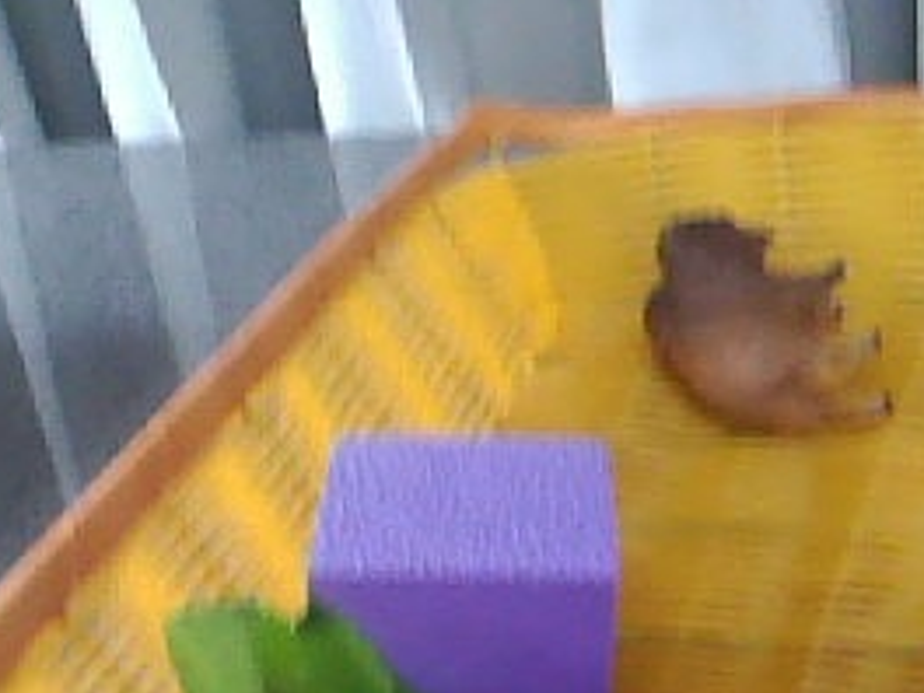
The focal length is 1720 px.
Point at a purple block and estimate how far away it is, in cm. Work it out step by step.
Pixel: (470, 547)
Opposite edges: (309, 586), (617, 593)
Size in pixels = sqrt((617 - 309)**2 + (593 - 586)**2) = 308 px
Physical size ~ 5.9 cm
Depth = focal length * physical size / size in pixels = 1720 * 5.9 / 308 = 32.9 cm
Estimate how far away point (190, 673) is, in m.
0.315
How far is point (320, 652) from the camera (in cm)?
32.5
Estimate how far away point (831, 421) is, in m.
0.485
